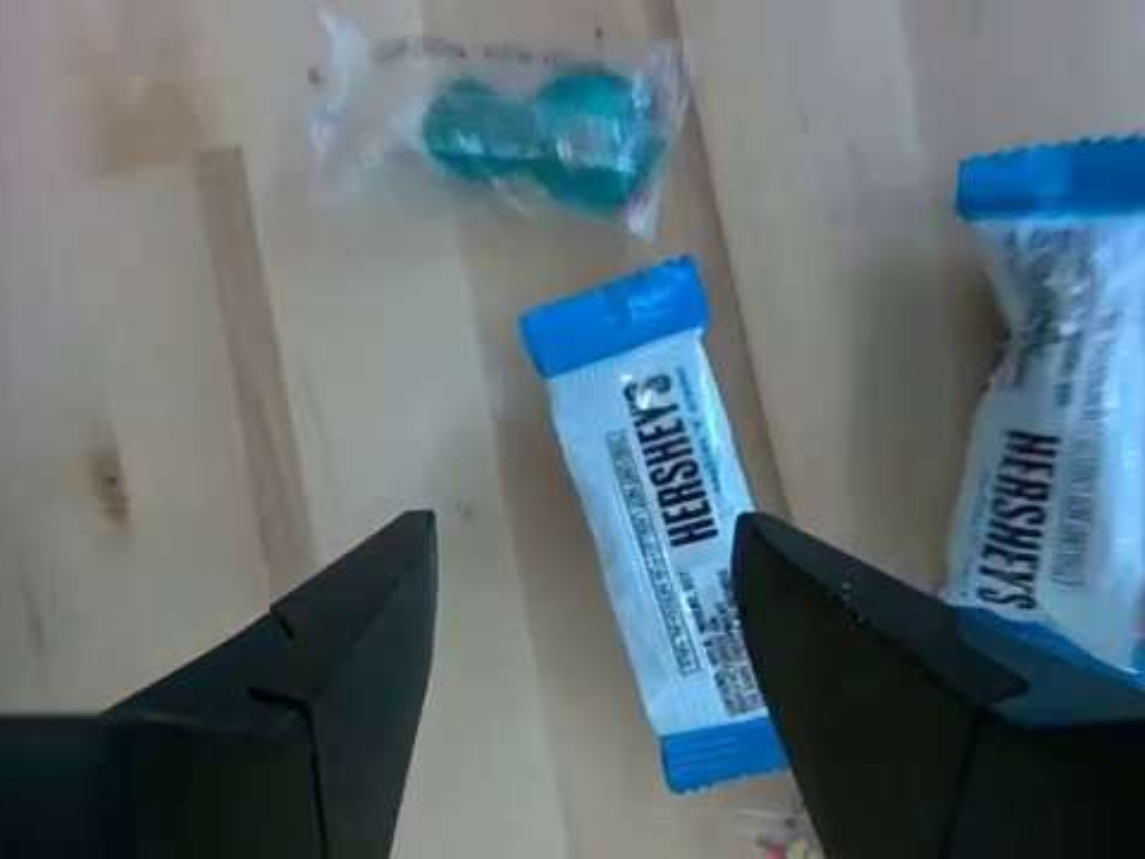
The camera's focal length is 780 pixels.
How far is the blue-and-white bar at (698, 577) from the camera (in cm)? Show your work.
True size ≈ 9.3 cm
Opposite edges: (603, 284), (763, 774)
Apparent size = √((763 − 603)² + (774 − 284)²) = 515 px
Distance from the camera = focal length × true size ÷ apparent size = 780 × 9.3 ÷ 515 = 14.1 cm
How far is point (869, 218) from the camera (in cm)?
14.2
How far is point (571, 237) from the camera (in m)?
0.152
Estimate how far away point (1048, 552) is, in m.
0.122
